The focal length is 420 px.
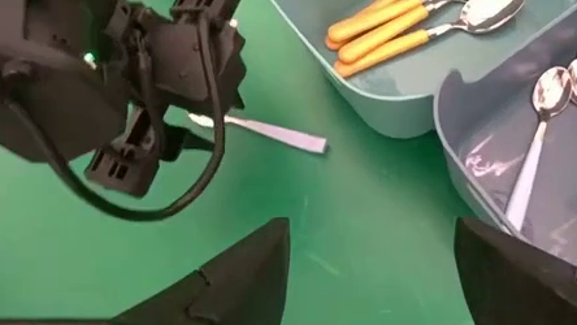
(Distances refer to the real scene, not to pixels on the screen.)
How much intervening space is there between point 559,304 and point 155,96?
278 mm

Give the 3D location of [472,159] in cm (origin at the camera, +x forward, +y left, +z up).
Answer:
(34.9, -15.9, 0.3)

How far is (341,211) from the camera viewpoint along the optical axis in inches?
14.54

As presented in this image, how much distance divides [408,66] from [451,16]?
0.226 feet

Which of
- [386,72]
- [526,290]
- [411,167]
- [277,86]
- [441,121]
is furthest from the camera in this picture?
[277,86]

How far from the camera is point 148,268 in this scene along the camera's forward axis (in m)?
0.406

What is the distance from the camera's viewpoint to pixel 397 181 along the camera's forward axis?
1.192ft

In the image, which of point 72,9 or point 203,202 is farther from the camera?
point 203,202

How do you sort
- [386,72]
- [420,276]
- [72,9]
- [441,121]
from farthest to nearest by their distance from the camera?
[386,72], [420,276], [441,121], [72,9]

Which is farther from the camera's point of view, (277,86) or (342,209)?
(277,86)

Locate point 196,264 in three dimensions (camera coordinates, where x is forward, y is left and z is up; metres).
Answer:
(0.393, 0.082, -0.093)

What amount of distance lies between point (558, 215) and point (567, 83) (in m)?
0.112

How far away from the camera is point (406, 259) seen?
1.113 feet

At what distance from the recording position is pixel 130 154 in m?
0.304

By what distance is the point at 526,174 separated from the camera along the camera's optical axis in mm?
325

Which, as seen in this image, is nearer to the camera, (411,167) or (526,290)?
(526,290)

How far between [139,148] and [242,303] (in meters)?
0.255

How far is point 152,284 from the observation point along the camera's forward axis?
1.310 ft

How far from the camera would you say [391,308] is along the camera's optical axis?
0.330m

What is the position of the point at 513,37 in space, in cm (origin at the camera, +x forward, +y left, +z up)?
(37.2, -21.1, 11.7)

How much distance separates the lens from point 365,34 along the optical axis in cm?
40.4

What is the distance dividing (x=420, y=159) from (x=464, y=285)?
0.280 metres

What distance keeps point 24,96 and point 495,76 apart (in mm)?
294
